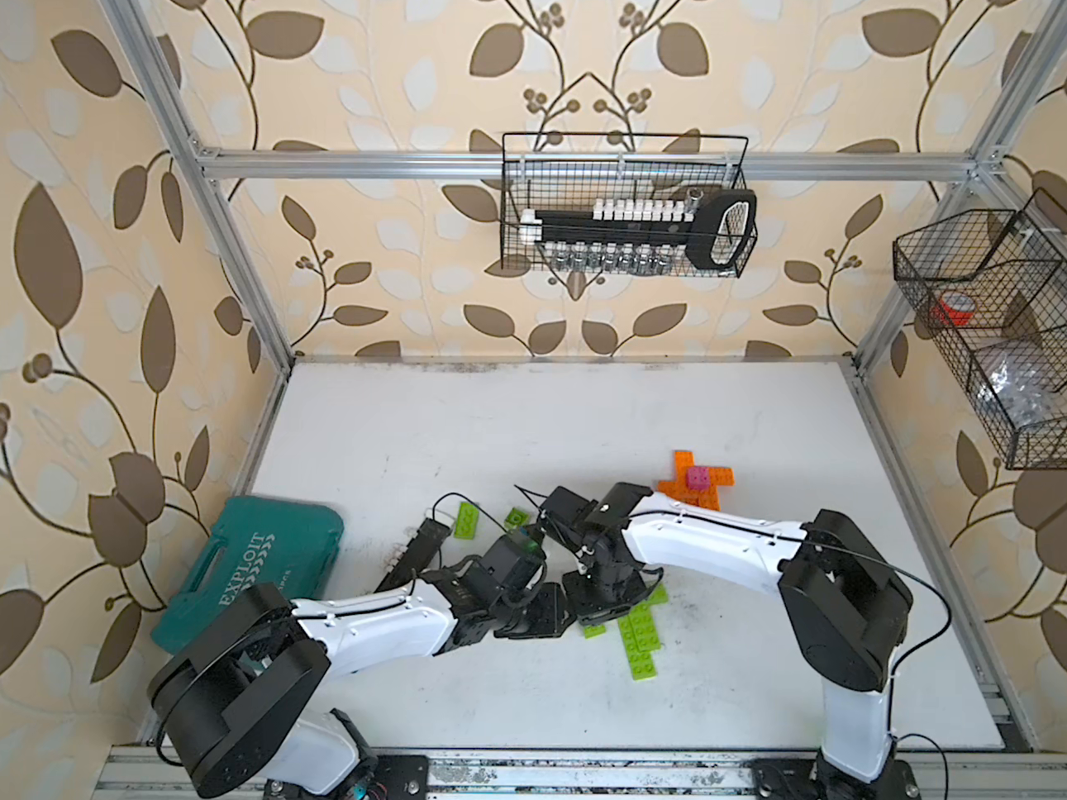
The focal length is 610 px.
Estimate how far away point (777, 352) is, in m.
1.248
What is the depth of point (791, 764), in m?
0.770
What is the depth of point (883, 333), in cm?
118.9
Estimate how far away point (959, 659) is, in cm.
86.2
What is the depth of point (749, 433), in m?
1.113
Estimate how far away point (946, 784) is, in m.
0.719
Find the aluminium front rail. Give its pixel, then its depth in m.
(469, 794), 0.765 m
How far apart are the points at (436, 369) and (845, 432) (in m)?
0.785
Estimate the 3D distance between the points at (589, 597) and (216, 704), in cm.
45.5
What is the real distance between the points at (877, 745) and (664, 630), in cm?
32.3
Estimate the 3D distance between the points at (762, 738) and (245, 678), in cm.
66.5
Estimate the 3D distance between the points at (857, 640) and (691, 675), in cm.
40.6
